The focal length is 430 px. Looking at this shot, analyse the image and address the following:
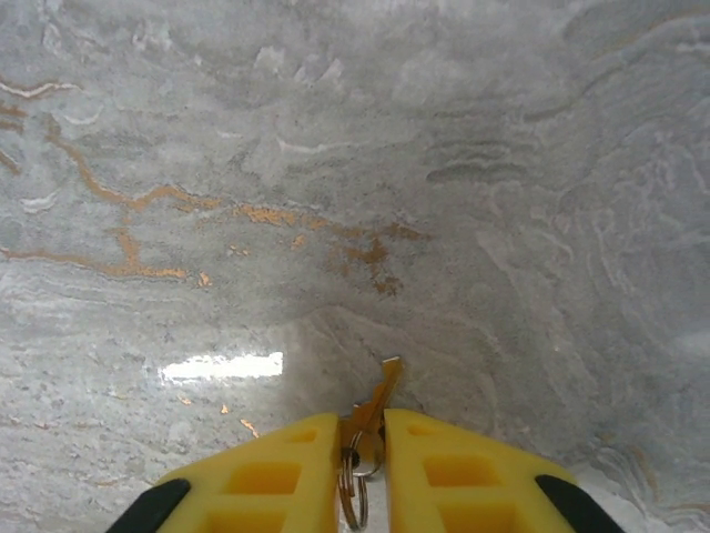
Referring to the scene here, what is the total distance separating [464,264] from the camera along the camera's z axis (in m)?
0.08

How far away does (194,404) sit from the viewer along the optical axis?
0.10 meters

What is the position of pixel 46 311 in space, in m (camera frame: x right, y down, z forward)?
(-0.070, 0.010, 0.097)

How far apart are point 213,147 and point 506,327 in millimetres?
66

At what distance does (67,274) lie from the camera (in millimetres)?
94

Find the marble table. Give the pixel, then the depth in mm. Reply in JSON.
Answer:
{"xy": [334, 167], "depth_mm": 81}

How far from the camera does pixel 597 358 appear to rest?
0.275 feet

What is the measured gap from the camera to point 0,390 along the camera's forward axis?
105 mm

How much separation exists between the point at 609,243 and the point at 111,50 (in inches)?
3.88

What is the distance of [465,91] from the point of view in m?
0.07

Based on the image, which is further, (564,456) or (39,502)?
(39,502)

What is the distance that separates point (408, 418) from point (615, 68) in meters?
0.07

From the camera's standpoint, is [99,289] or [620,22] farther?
[99,289]

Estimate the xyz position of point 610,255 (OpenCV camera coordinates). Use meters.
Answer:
(0.046, -0.002, 0.078)

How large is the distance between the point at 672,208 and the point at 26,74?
12.3cm

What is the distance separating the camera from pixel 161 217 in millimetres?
88

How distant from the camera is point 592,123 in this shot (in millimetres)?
73

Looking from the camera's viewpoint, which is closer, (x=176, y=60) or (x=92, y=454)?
(x=176, y=60)

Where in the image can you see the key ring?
(353, 489)
